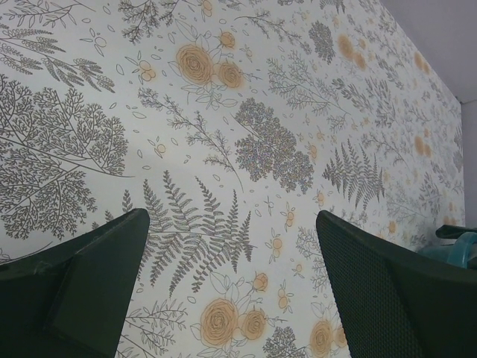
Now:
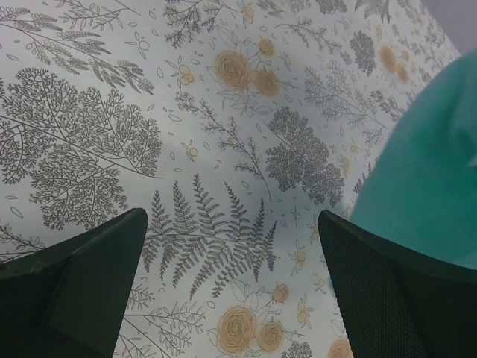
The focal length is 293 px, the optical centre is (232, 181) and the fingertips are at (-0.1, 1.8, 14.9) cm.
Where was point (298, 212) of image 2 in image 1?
[271, 201]
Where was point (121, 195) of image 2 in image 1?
[89, 197]
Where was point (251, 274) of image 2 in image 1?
[229, 266]
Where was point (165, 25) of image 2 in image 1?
[121, 21]
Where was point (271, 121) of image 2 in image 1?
[238, 113]
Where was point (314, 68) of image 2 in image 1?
[275, 58]
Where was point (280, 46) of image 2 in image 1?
[241, 38]
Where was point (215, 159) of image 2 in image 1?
[184, 154]
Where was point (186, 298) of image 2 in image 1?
[166, 296]
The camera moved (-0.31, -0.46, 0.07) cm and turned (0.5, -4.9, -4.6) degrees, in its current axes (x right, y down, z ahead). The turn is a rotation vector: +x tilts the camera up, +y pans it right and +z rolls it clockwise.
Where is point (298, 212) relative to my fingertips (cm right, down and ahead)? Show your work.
Match in image 1: (271, 201)
Lens distortion: small
Without the rotation = (271, 201) rotated by (-0.5, 4.9, 4.6) degrees = (295, 208)
Parallax in y = 208 - 212 = -4 px, too small to triangulate
Depth by eye ≈ 30.7 cm
Right of the camera = (x - centre x) · depth / focal length = (298 - 232) · 30.7 / 293 = 6.9 cm
Down from the camera = (y - centre y) · depth / focal length = (212 - 181) · 30.7 / 293 = 3.2 cm
From the fingertips = (right, down, depth) - fingertips = (6.9, 3.2, 30.7) - (-0.1, 1.8, 14.9) = (7.0, 1.4, 15.8) cm
Between the fingers? no
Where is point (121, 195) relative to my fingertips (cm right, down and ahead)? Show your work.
Match in image 1: (89, 197)
Lens distortion: small
Without the rotation = (89, 197) rotated by (-0.5, 4.9, 4.6) degrees = (118, 189)
Parallax in y = 189 - 195 = -6 px, too small to triangulate
Depth by eye ≈ 21.5 cm
Right of the camera = (x - centre x) · depth / focal length = (121 - 232) · 21.5 / 293 = -8.1 cm
Down from the camera = (y - centre y) · depth / focal length = (195 - 181) · 21.5 / 293 = 1.0 cm
From the fingertips = (right, down, depth) - fingertips = (-8.1, 1.0, 21.5) - (-0.1, 1.8, 14.9) = (-8.0, -0.8, 6.6) cm
Between the fingers? no
